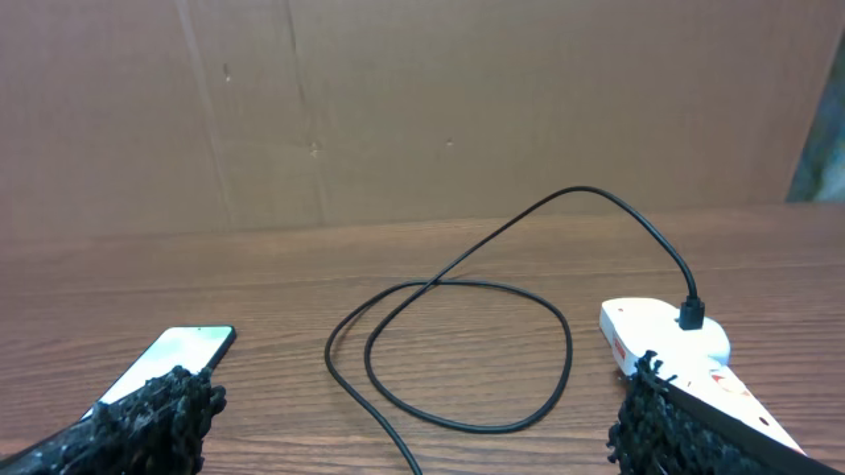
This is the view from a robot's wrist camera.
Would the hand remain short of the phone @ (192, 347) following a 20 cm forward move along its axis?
yes
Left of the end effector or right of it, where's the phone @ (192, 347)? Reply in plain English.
Relative to my fingers, the phone @ (192, 347) is on my left.
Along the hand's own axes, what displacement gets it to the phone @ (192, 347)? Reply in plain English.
The TCP reaches the phone @ (192, 347) after a tool-frame translation of 22.0 cm left, 19.7 cm down and 25.4 cm forward.
